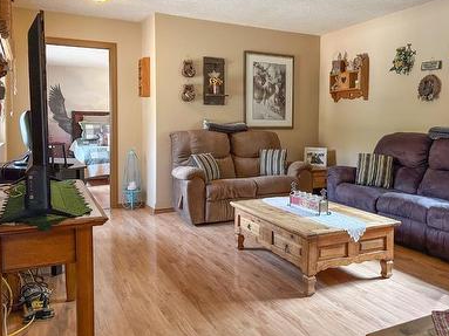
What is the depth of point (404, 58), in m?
4.695
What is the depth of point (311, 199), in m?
3.277
